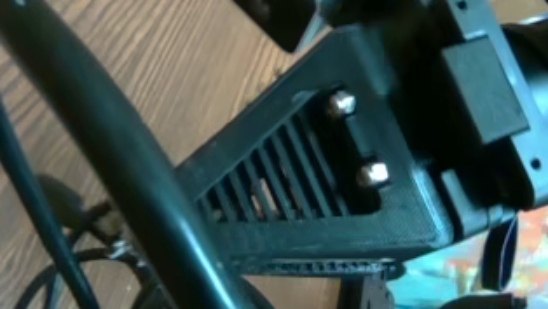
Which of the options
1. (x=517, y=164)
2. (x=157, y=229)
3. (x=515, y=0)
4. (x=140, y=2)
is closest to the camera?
(x=157, y=229)

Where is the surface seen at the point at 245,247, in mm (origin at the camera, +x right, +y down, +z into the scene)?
(-7, 23, 142)

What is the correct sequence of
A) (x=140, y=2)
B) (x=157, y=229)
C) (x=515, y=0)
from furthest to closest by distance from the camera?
(x=515, y=0)
(x=140, y=2)
(x=157, y=229)

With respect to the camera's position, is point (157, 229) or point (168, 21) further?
point (168, 21)

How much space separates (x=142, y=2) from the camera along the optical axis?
41.9 cm

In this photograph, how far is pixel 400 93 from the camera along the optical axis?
0.154 meters

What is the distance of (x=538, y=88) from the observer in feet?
0.573

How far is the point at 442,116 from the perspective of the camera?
149mm

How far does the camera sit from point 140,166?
2.24 inches

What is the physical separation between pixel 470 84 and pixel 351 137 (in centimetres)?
3.3

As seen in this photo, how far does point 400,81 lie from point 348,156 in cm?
2.6

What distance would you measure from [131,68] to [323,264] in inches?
10.64

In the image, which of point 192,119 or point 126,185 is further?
point 192,119

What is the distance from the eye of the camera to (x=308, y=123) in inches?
5.98

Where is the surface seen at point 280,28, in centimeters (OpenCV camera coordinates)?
(0.3, -4.4, 20.9)

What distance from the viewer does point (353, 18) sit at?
0.208m

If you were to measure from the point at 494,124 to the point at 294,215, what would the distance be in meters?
0.055

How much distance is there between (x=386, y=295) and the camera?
0.576 m

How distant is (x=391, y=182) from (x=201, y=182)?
4.9cm

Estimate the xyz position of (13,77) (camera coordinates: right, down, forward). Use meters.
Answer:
(-0.134, -0.039, 0.314)

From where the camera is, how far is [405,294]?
134.7cm

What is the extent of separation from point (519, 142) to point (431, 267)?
1.262 meters

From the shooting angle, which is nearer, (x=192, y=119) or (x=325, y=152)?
(x=325, y=152)
